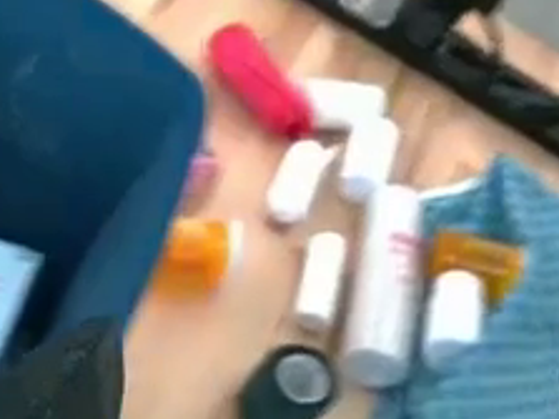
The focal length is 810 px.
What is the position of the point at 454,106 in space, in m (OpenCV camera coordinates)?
(0.173, -0.101, 0.805)

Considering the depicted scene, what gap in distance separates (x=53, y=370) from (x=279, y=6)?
721 millimetres

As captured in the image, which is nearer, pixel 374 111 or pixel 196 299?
pixel 196 299

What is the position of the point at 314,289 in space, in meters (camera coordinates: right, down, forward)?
(0.024, 0.056, 0.569)

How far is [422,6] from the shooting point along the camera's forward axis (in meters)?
0.811

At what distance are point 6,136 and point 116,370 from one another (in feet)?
0.866

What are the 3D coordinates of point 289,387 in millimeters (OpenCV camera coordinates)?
(6, 106, 481)

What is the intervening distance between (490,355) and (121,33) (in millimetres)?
367

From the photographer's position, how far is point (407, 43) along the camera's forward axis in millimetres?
798

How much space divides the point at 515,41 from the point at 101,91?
700mm

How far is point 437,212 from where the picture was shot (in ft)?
2.176

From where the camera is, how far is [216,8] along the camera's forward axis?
2.416 ft

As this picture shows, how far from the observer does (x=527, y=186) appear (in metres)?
0.703

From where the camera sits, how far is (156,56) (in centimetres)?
29.5

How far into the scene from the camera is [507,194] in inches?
26.95

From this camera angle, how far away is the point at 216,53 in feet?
2.213

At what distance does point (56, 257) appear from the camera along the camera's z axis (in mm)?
379

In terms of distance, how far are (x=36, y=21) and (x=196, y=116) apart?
0.077 m

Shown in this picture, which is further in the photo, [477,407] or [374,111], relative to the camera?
[374,111]

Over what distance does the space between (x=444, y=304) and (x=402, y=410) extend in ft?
0.265
